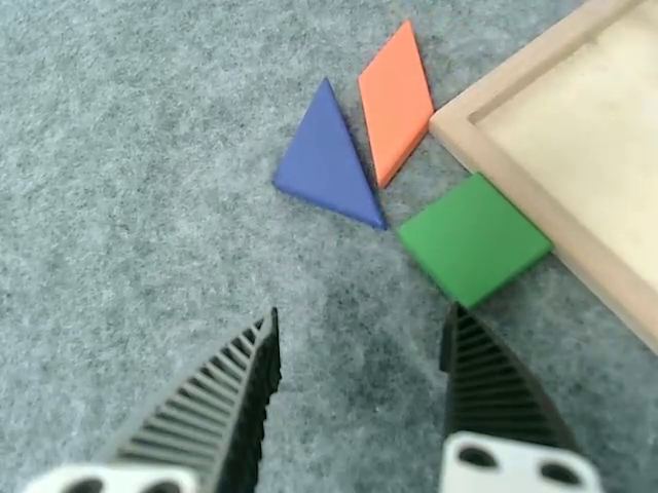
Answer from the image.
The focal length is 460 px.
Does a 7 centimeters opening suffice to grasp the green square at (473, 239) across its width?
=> yes
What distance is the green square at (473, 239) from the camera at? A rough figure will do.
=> It's 15 centimeters away.
